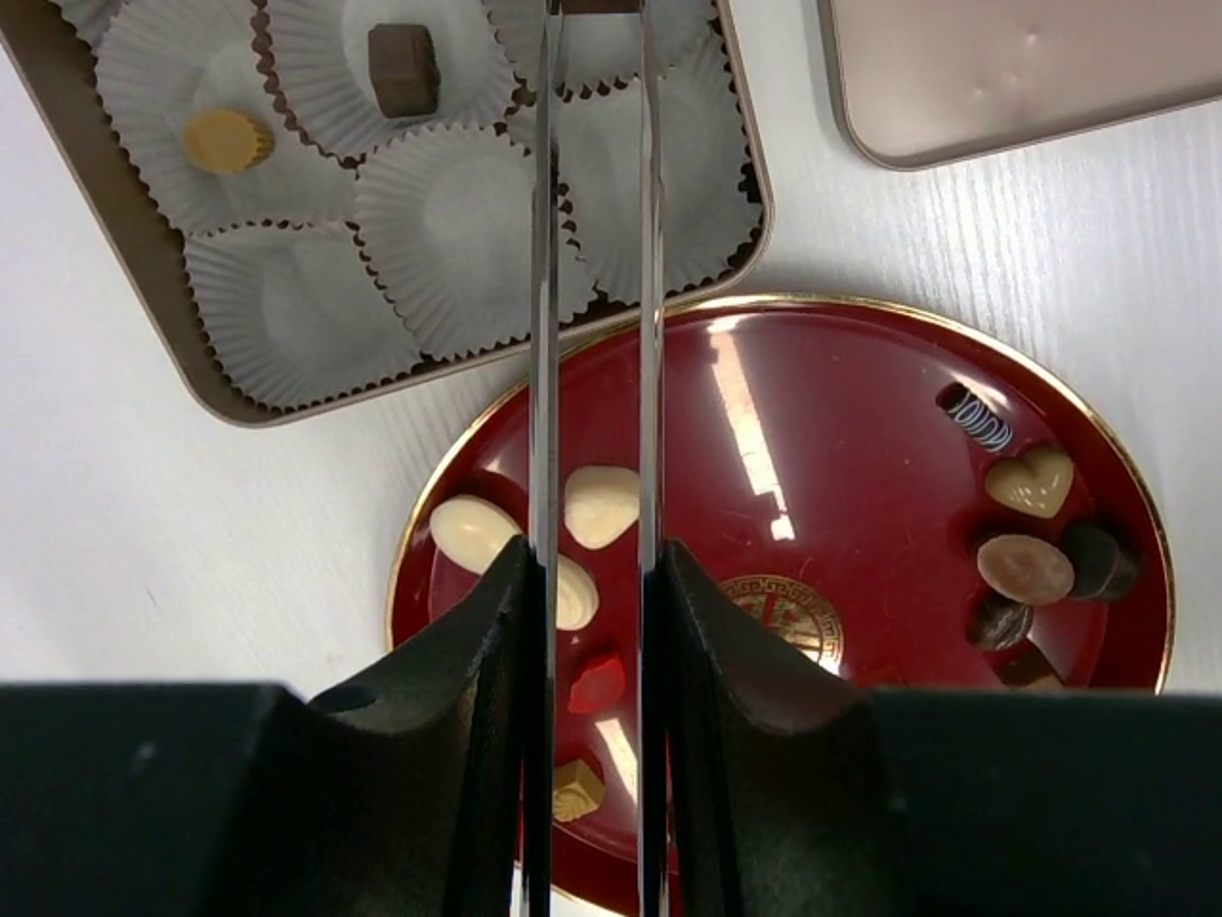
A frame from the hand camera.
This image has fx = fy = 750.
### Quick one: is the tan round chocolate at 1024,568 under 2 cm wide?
no

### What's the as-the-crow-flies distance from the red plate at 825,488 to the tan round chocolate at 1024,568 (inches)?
~3.0 in

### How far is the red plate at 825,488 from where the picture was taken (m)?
~0.286 m

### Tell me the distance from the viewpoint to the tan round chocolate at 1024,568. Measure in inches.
~10.8 in

